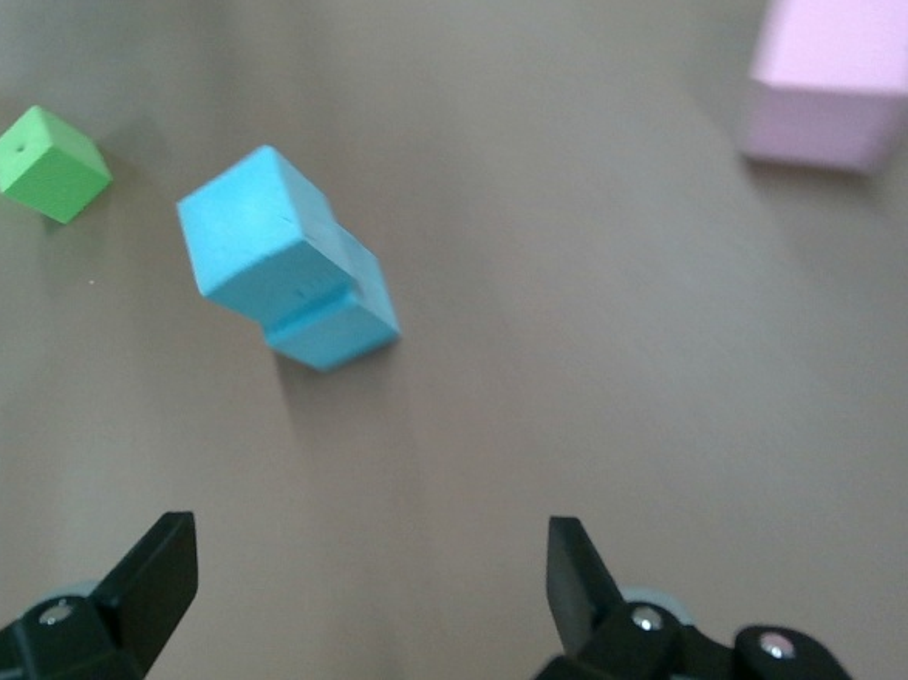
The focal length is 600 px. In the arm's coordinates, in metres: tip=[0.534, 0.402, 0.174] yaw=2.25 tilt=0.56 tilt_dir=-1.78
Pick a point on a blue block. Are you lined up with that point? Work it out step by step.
Blue block: pixel (269, 258)
Spot straight below the gripper: (517, 514)
Gap right in the image ~ -0.083 m
Gap up in the image ~ 0.116 m
Image right, in the arm's axes = (cos(yaw), sin(yaw)) = (cos(2.25), sin(2.25)) = (-0.628, 0.778)
Image up, in the arm's axes = (-sin(yaw), cos(yaw)) = (-0.778, -0.628)
Move = gap right * image right + gap up * image up = -0.083 * (-0.628, 0.778) + 0.116 * (-0.778, -0.628) = (-0.038, -0.137) m
New position = tip + move = (0.534, 0.402) + (-0.038, -0.137) = (0.496, 0.265) m
Distance to move = sqrt((-0.038)**2 + (-0.137)**2) = 0.142 m
Lined up (within 0.02 m)? 0.142 >= 0.02, so no
